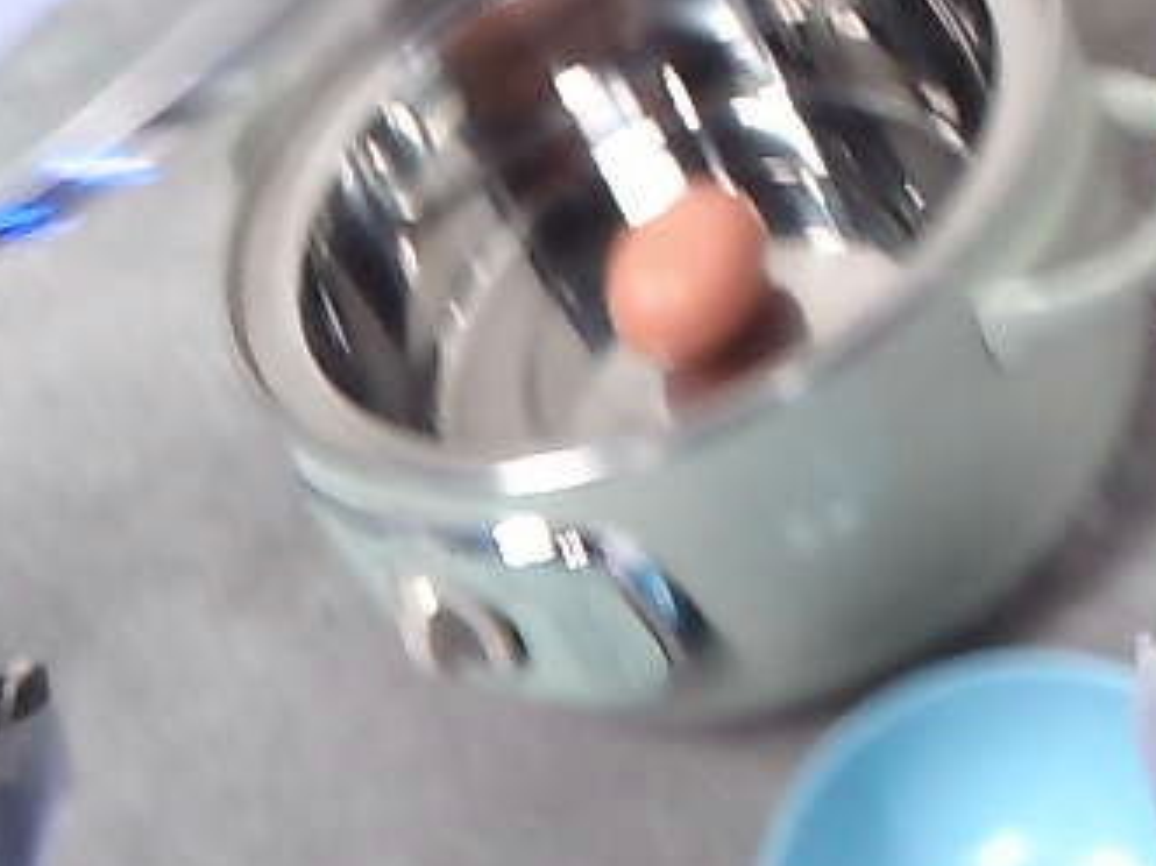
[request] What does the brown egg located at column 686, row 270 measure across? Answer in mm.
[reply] Somewhere near 53 millimeters.
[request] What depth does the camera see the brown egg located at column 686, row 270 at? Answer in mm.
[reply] It's 446 millimeters away.
